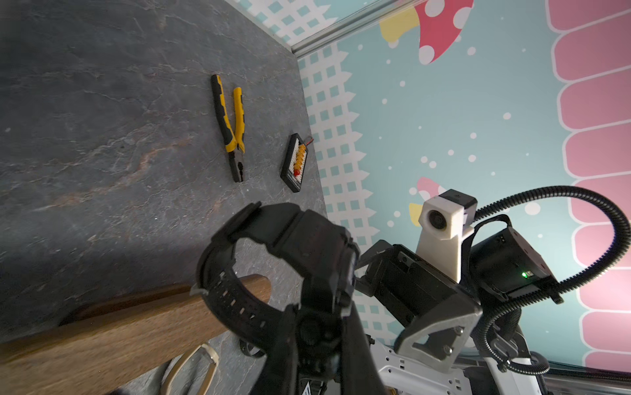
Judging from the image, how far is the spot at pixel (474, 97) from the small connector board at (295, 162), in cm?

50.1

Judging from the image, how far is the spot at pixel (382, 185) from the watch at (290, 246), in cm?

66.0

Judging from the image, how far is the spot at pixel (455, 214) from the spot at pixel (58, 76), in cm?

40.4

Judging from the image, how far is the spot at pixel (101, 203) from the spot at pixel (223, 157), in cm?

18.0

